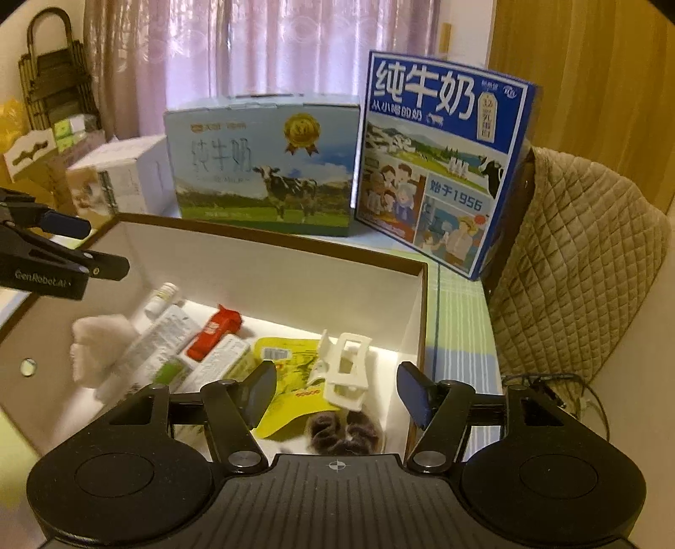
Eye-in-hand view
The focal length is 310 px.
Query: Tell me how far into the scene the small white bottle at pixel x=162, y=295 sits, measured from the camera. [cm] Format: JSON
Result: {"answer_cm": 33.0}
Query: What's the depth of the dark scrunchie at pixel x=337, y=433 in this frame in cm? Format: JSON
Result: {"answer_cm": 22.0}
Query: please estimate depth for the yellow pouch at pixel x=287, y=362
[cm] Format: JSON
Result: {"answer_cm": 29.5}
Query: how far the white clip at pixel x=347, y=372 from the dark-blue milk case at pixel x=438, y=168
[cm] Format: JSON
Result: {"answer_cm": 28.0}
Query: depth of the dark-blue milk case at pixel x=438, y=168
[cm] Format: JSON
Result: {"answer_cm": 37.2}
Query: Which one is more in the foreground, the red snack packet at pixel x=212, y=333 or the light-blue milk carton case at pixel x=262, y=160? Format: JSON
Result: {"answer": "red snack packet"}
